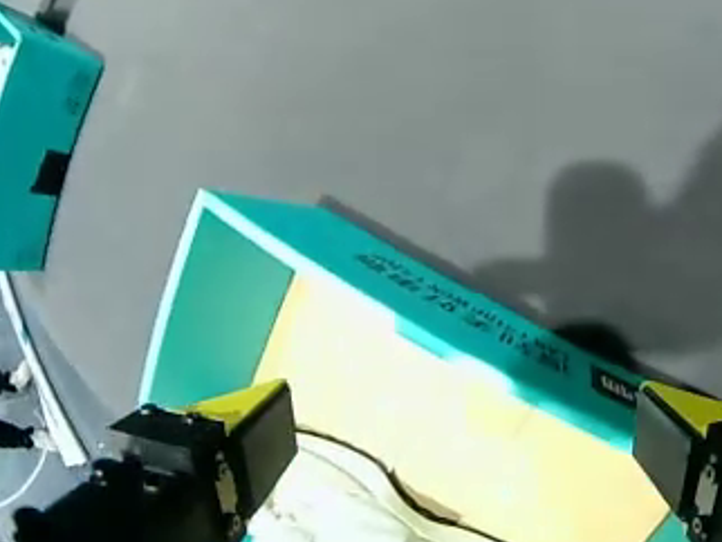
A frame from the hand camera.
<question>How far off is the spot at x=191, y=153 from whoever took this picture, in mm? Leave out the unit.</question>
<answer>444</answer>
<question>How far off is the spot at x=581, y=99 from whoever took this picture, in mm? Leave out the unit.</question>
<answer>296</answer>
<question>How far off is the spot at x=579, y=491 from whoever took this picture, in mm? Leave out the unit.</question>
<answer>308</answer>
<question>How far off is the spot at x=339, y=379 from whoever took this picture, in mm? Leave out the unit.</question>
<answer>381</answer>
